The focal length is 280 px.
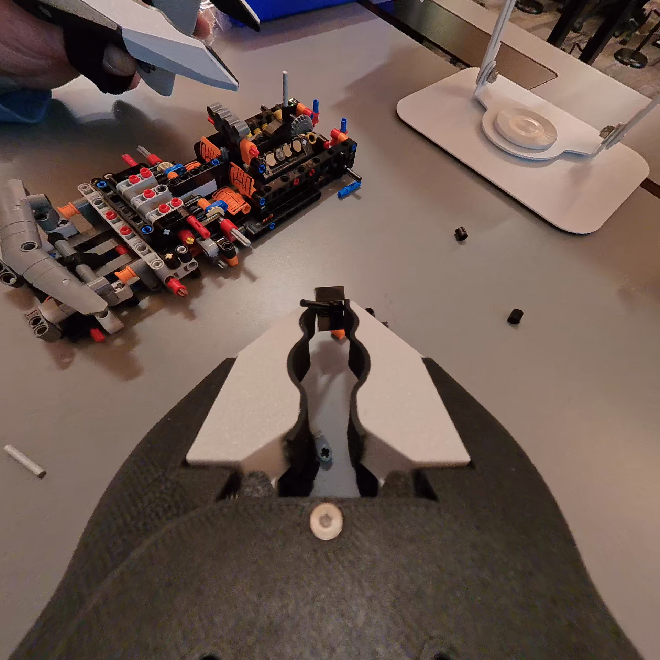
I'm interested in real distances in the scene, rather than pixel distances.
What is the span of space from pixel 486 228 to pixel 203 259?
225 millimetres

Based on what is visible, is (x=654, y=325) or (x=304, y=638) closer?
(x=304, y=638)

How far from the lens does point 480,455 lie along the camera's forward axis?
6.5cm

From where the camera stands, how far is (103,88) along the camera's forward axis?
7.72 inches

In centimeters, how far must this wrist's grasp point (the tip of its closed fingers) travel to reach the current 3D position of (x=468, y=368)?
10.0

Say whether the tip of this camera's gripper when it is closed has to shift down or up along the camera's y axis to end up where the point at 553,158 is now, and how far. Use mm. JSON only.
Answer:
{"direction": "up", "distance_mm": 153}

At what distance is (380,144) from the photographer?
265 mm

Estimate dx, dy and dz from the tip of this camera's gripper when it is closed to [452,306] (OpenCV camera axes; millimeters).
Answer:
(86, -2, 44)

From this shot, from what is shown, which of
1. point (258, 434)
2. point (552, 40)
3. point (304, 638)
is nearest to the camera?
point (304, 638)

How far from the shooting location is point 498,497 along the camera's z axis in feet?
0.186

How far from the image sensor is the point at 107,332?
0.552 ft

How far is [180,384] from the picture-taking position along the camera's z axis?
0.521ft

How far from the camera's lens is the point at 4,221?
0.149 meters

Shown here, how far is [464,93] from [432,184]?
15.7cm

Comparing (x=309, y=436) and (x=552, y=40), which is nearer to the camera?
(x=309, y=436)

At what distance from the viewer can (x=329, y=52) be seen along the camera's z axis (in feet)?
1.079

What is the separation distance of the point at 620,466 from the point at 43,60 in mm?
460

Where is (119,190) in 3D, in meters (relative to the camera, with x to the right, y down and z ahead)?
(-0.130, -0.086, 0.171)

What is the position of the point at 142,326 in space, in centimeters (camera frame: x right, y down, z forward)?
(-11.6, -0.2, 17.1)

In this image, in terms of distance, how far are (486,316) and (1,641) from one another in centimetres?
28.9

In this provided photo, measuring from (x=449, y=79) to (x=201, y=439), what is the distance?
0.434 metres

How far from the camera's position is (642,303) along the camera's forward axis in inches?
8.27

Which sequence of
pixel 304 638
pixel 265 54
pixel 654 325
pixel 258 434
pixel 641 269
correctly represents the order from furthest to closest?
pixel 265 54, pixel 641 269, pixel 654 325, pixel 258 434, pixel 304 638

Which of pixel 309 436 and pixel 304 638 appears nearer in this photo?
pixel 304 638

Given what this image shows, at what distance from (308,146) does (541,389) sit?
0.234 metres

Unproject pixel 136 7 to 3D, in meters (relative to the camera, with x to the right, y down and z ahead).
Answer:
(-0.112, -0.188, 0.161)

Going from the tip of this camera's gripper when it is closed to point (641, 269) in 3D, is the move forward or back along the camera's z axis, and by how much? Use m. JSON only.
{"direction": "forward", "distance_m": 0.072}
